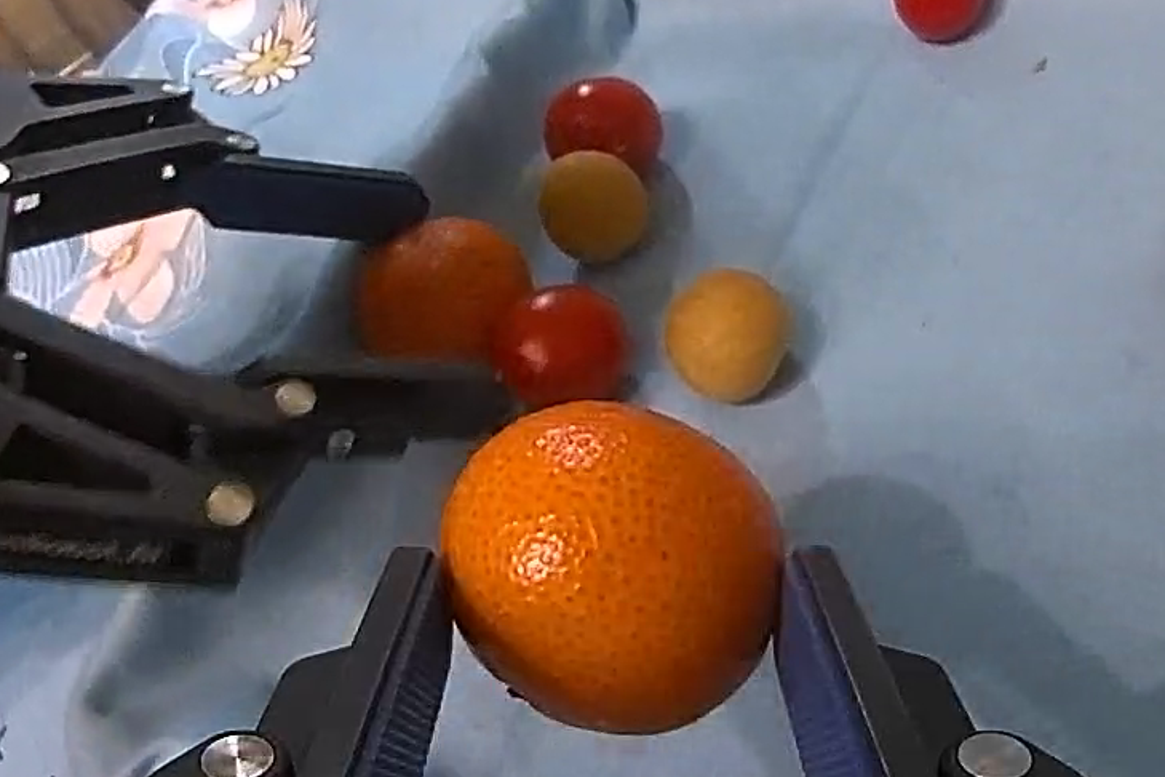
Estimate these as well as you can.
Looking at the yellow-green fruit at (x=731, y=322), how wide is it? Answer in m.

Roughly 0.026 metres.

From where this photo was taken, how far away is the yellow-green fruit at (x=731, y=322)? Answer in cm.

Its depth is about 19.3 centimetres.

